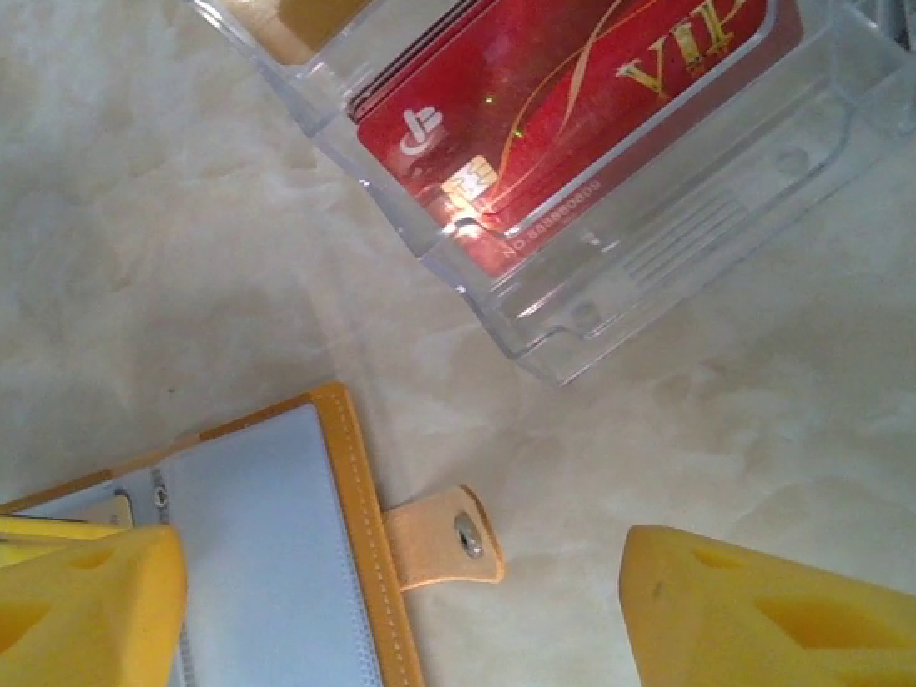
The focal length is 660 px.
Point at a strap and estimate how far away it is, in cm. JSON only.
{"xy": [442, 539], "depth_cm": 17.9}
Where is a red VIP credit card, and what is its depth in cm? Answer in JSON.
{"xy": [584, 55], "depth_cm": 12.9}
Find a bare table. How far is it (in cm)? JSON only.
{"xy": [534, 631], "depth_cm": 16.6}
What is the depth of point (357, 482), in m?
0.186
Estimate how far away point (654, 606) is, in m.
0.083
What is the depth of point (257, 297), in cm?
22.1
